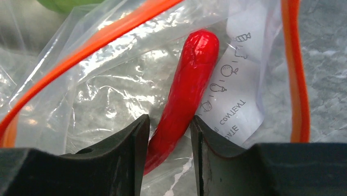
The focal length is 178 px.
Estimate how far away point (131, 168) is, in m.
0.091
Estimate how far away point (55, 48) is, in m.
0.156
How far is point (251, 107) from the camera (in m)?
0.137
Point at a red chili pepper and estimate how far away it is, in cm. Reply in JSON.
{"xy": [188, 82], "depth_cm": 12.2}
